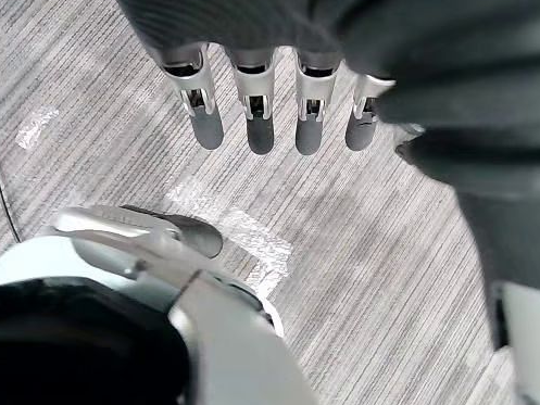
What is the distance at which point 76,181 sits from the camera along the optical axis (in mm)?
554

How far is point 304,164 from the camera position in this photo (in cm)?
61.6

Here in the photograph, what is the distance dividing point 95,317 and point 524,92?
11.1 cm

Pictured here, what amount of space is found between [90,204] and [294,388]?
1.764 ft

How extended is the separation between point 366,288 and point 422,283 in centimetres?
12.8

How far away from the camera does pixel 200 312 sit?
0.114 m

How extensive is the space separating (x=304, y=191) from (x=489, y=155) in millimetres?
569

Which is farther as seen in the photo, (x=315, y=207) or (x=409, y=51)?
(x=315, y=207)

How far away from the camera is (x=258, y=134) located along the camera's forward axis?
0.602ft

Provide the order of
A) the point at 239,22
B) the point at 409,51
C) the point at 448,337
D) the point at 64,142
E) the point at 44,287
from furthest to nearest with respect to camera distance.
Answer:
1. the point at 448,337
2. the point at 64,142
3. the point at 44,287
4. the point at 239,22
5. the point at 409,51

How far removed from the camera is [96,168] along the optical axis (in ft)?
1.829

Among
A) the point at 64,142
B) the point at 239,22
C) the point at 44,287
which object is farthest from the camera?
the point at 64,142

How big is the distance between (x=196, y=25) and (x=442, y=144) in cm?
6.4

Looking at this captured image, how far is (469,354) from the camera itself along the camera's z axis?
0.701m

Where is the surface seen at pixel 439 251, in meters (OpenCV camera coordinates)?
(0.360, 0.103, 0.678)

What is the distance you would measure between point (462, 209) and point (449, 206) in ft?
2.330

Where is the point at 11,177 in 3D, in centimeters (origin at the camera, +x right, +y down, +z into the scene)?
(-39.4, -3.9, 53.7)

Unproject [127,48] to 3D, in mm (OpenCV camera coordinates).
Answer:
(-231, -253, 558)

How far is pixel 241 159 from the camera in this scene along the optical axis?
0.597 meters

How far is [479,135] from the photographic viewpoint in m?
0.050

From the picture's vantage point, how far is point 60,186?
550 millimetres

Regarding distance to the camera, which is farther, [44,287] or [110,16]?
[110,16]
